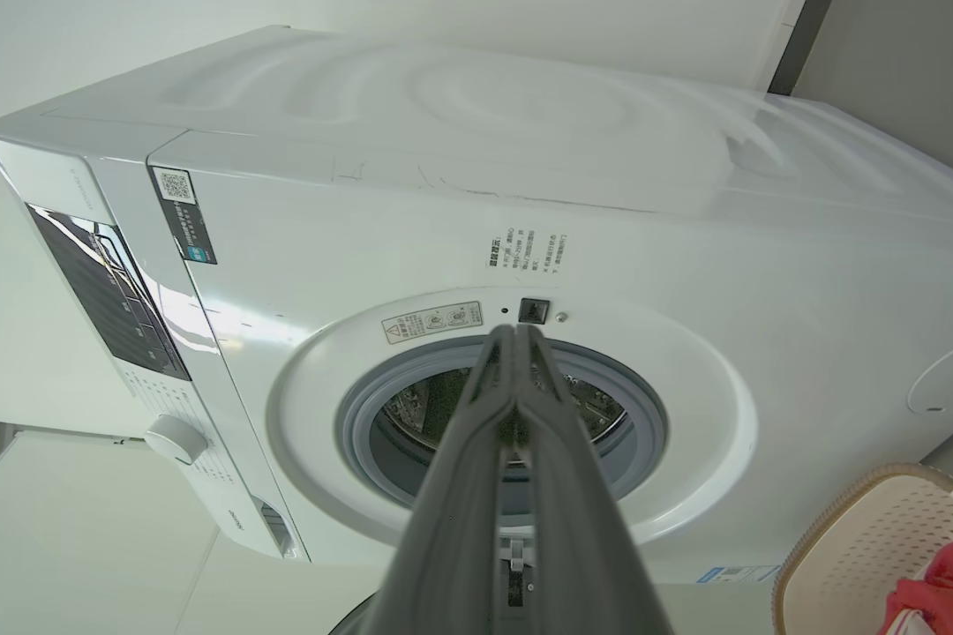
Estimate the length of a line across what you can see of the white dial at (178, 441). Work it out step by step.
True size: about 5.3 cm
Endpoints: (153, 425), (199, 456)
Size in pixels = sqrt((199 - 153)^2 + (456 - 425)^2) = 55 px
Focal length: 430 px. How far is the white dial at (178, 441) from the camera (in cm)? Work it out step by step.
Depth = focal length * true size / size in pixels = 430 * 5.3 / 55 = 41.4 cm
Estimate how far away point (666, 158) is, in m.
0.354
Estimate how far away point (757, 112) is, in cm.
57.0
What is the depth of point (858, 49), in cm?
62.6
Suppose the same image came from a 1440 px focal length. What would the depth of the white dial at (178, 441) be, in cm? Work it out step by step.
Depth = focal length * true size / size in pixels = 1440 * 5.3 / 55 = 138.8 cm
